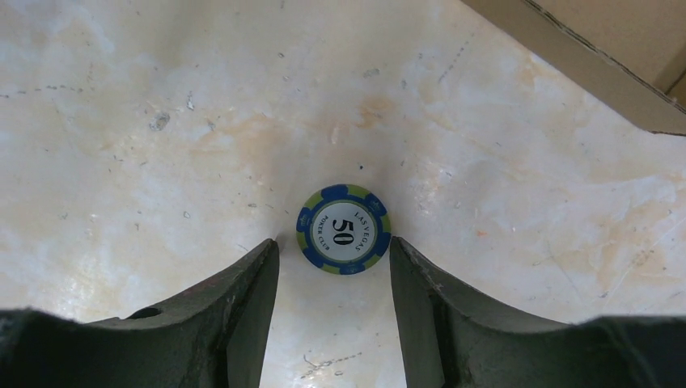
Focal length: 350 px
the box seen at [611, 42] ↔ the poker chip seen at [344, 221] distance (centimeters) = 12.2
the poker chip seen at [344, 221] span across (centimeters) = 4.0
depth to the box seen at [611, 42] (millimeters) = 129
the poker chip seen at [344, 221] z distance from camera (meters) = 0.146
